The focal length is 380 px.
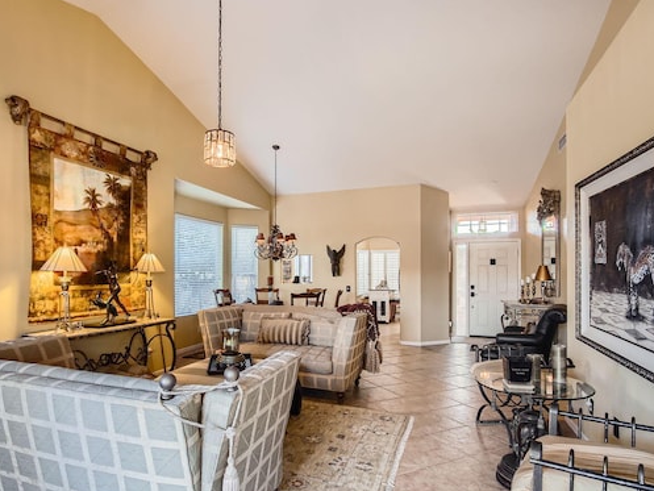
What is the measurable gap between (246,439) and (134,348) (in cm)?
380

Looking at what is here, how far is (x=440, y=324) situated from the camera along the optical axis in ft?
26.0

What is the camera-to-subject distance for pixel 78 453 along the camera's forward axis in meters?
1.55

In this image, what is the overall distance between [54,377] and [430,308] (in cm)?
701

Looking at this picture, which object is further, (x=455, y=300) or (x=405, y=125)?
(x=455, y=300)

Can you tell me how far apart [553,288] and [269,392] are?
18.3 ft

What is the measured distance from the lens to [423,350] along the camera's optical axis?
7.19m

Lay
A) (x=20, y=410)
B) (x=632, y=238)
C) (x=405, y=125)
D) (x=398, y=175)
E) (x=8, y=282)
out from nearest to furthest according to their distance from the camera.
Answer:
(x=20, y=410) < (x=632, y=238) < (x=8, y=282) < (x=405, y=125) < (x=398, y=175)

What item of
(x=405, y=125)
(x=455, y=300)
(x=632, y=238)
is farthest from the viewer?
(x=455, y=300)

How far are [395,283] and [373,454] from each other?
919 cm

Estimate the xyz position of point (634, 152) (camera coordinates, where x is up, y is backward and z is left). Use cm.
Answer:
(51, -231, -167)

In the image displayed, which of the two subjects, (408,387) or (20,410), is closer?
(20,410)

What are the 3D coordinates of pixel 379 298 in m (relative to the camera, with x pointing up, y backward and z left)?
(-1.53, -11.23, -1.47)

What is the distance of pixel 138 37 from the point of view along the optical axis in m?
4.74

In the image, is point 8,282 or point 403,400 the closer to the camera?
point 8,282

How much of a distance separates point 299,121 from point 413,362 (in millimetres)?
4271

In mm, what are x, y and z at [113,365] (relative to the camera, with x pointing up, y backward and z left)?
(-1419, -4259, 2529)

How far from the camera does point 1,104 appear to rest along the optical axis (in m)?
3.36

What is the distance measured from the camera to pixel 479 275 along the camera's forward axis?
873cm

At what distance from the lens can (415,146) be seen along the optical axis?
654 cm

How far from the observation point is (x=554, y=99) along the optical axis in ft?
17.0

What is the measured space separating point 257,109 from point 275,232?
1.99 meters

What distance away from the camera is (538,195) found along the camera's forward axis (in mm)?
6953
